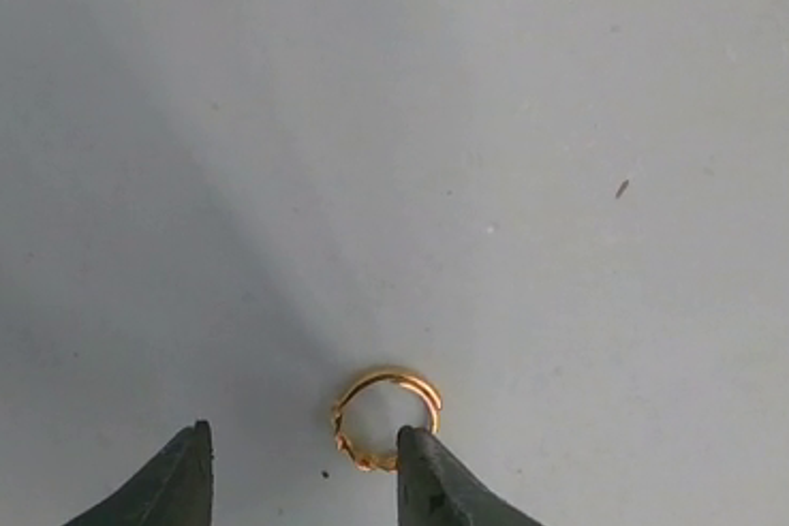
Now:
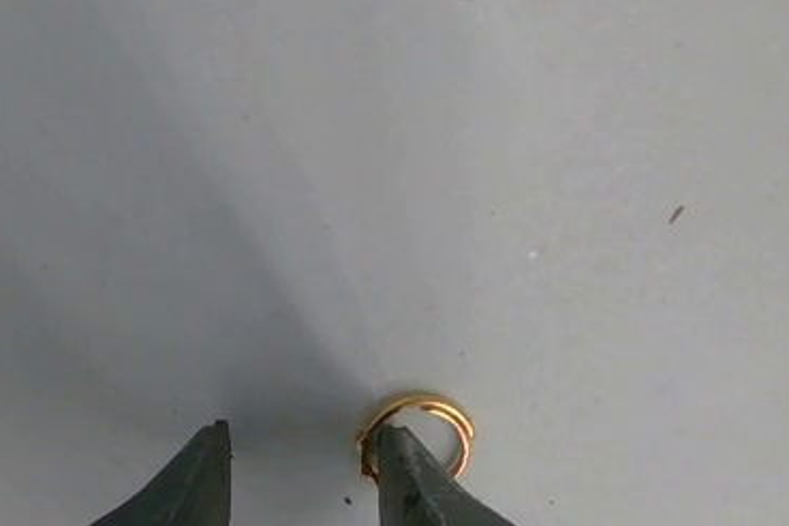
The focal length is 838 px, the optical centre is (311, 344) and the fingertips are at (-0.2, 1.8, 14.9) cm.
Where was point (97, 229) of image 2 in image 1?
[81, 220]
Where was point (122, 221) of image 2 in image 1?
[105, 211]
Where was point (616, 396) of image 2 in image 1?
[574, 365]
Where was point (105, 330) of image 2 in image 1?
[91, 317]
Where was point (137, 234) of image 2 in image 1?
[119, 222]
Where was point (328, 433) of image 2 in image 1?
[304, 409]
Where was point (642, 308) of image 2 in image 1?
[594, 280]
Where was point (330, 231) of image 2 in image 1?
[298, 214]
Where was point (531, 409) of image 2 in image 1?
[495, 380]
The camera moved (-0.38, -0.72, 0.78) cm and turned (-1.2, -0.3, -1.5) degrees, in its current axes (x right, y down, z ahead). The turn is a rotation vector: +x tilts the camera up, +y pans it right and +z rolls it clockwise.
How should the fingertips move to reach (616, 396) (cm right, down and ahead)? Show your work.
Match in image 1: (574, 365)
Lens distortion: small
Corrected for the turn = (574, 365) rotated by (1.2, 0.3, 1.5) degrees = (578, 354)
Parallax in y = 354 - 396 = -42 px
Pixels from centre = 354 - 344 = 10 px
Depth = (focal length * move down - pixels from centre * move ahead) / parallax = (838 * (-0.72) - 10 * 0.78) / (-42) = (-603.36 - 7.8) / (-42) = -611.16 / (-42) = 14.6 cm
Right of the camera = (x - centre x) * depth / focal length = (616 - 311) * 14.6 / 838 = 5.3 cm
Down from the camera = (y - centre y) * depth / focal length = (396 - 344) * 14.6 / 838 = 0.9 cm
Offset = (right, down, depth) - fingertips = (5.3, 0.9, 14.6) - (-0.2, 1.8, 14.9) = (5.5, -0.9, -0.3) cm
Between the fingers? no
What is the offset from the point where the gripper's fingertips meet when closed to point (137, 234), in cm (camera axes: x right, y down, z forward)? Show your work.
Match in image 1: (119, 222)
Lens distortion: small
Corrected for the turn = (119, 222) rotated by (1.2, 0.3, 1.5) degrees = (126, 199)
Parallax in y = 199 - 234 = -35 px
Pixels from centre = 199 - 344 = -145 px
Depth = (focal length * move down - pixels from centre * move ahead) / parallax = (838 * (-0.72) - (-145) * 0.78) / (-35) = (-603.36 - (-113.1)) / (-35) = -490.26 / (-35) = 14.0 cm
Right of the camera = (x - centre x) * depth / focal length = (137 - 311) * 14.0 / 838 = -2.9 cm
Down from the camera = (y - centre y) * depth / focal length = (234 - 344) * 14.0 / 838 = -1.8 cm
Offset = (right, down, depth) - fingertips = (-2.9, -1.8, 14.0) - (-0.2, 1.8, 14.9) = (-2.7, -3.6, -0.9) cm
Between the fingers? no
